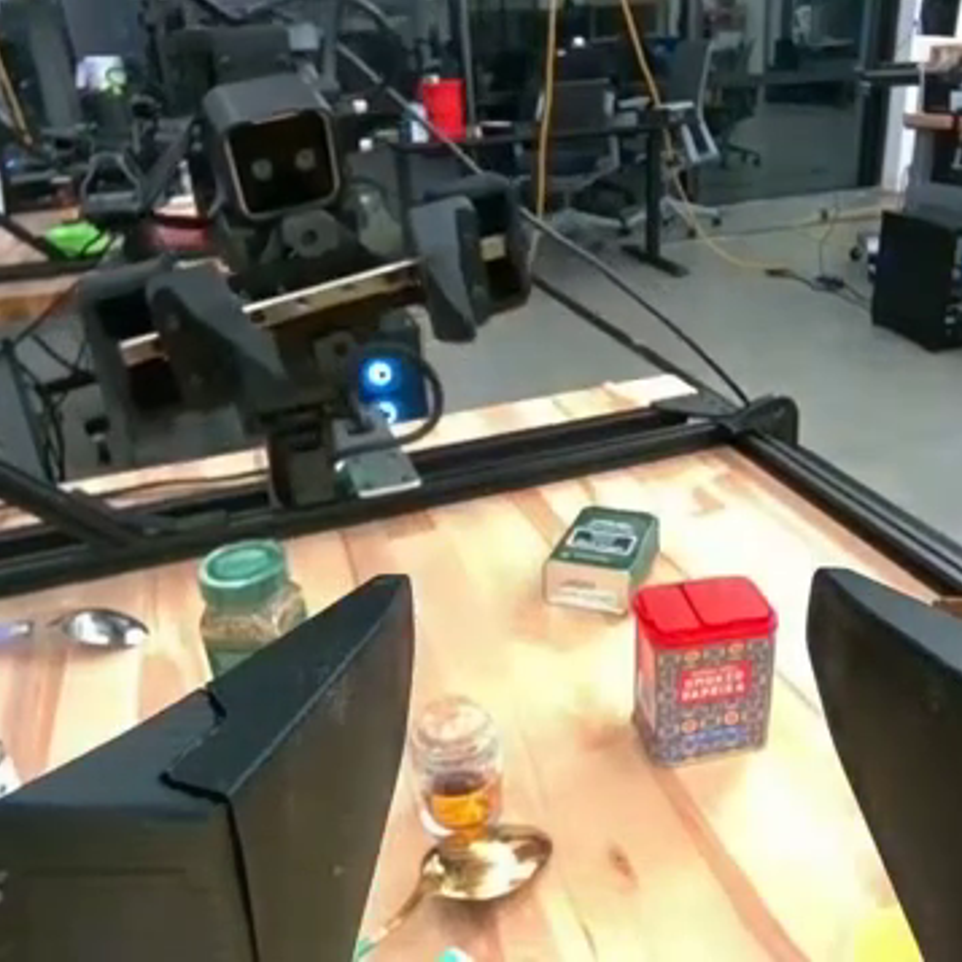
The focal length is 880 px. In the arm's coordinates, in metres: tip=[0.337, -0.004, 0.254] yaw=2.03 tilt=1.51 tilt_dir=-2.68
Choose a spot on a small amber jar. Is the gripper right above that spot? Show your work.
Small amber jar: pixel (454, 736)
Where the gripper would land: below the image
Error right in the image ≈ -0.073 m
Error up in the image ≈ 0.216 m
Image right, in the arm's axes = (cos(yaw), sin(yaw)) = (cos(2.03), sin(2.03)) = (-0.443, 0.896)
Image up, in the arm's axes = (-sin(yaw), cos(yaw)) = (-0.896, -0.443)
Move = error right · image right + error up · image up = -0.073 · (-0.443, 0.896) + 0.216 · (-0.896, -0.443) = (-0.161, -0.161) m
Goal = tip + move = (0.337, -0.004) + (-0.161, -0.161) = (0.176, -0.165) m
Distance to move = √((-0.161)² + (-0.161)²) = 0.228 m
Lined up (within 0.02 m)? 0.228 ≥ 0.02, so no
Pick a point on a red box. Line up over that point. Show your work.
Red box: pixel (704, 621)
Where the gripper would land: below the image
Error right in the image ≈ 0.047 m
Error up in the image ≈ 0.261 m
Image right, in the arm's axes = (cos(yaw), sin(yaw)) = (cos(2.03), sin(2.03)) = (-0.443, 0.896)
Image up, in the arm's axes = (-sin(yaw), cos(yaw)) = (-0.896, -0.443)
Move = error right · image right + error up · image up = 0.047 · (-0.443, 0.896) + 0.261 · (-0.896, -0.443) = (-0.255, -0.074) m
Goal = tip + move = (0.337, -0.004) + (-0.255, -0.074) = (0.082, -0.078) m
Distance to move = √((-0.255)² + (-0.074)²) = 0.266 m
Lined up before moving (within 0.02 m)? 0.266 ≥ 0.02, so no
